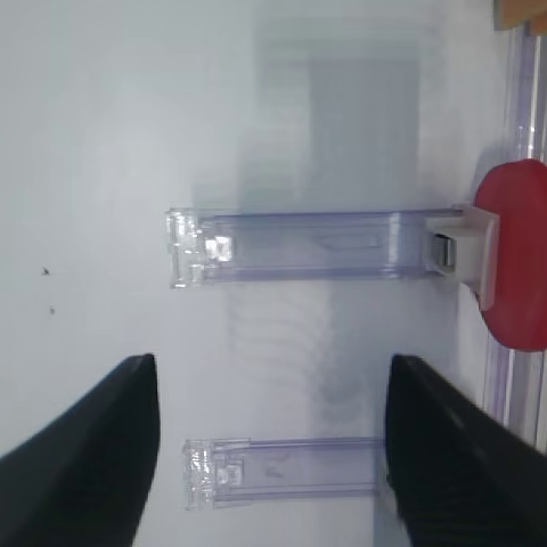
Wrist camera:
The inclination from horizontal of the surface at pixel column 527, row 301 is 78 deg.
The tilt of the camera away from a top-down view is 16 deg.
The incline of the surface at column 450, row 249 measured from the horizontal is 86 deg.
